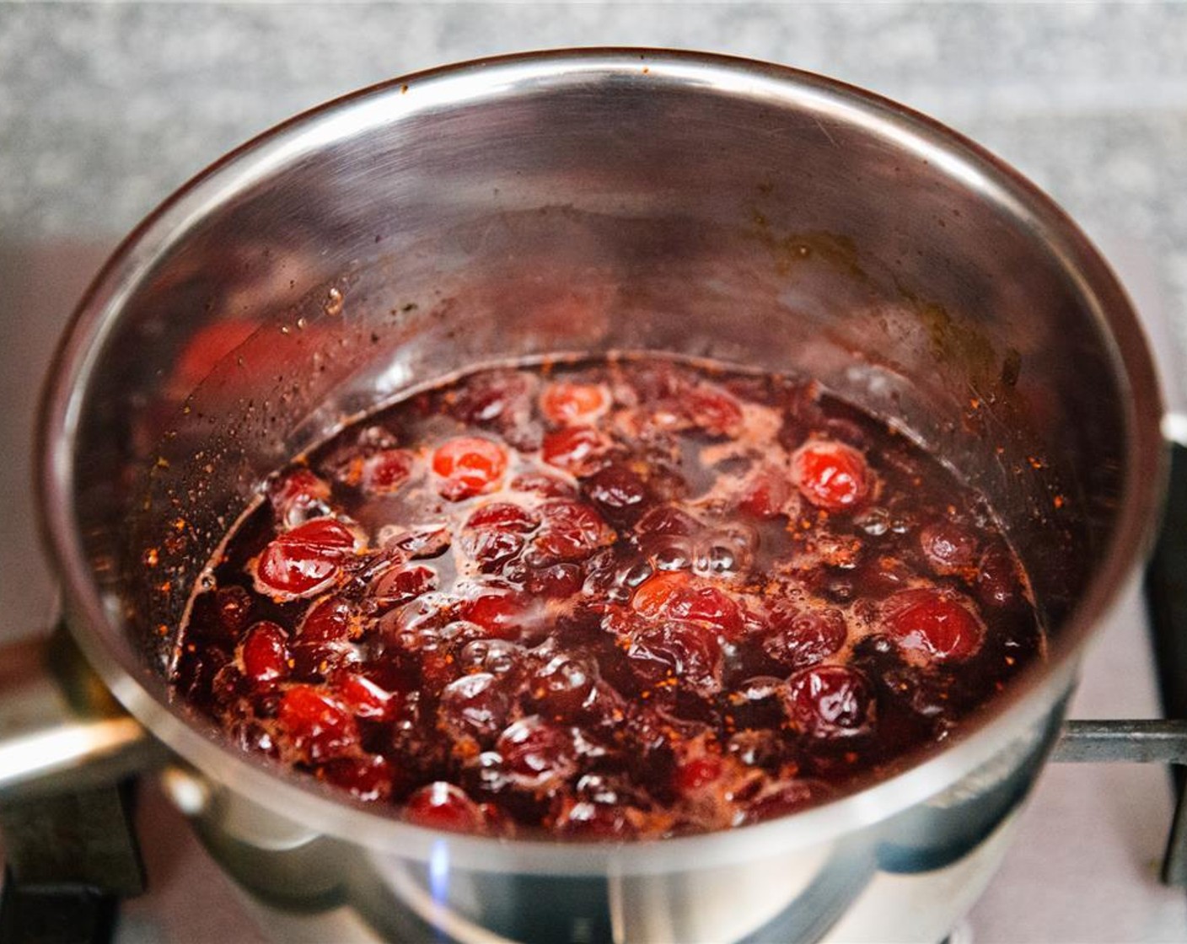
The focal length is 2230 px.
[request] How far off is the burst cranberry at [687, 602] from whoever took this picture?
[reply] ~14.5 inches
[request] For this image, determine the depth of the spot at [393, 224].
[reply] ~15.7 inches
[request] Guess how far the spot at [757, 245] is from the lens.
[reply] ~16.1 inches
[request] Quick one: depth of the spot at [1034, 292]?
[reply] ~14.0 inches
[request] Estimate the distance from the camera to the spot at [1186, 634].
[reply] ~15.5 inches
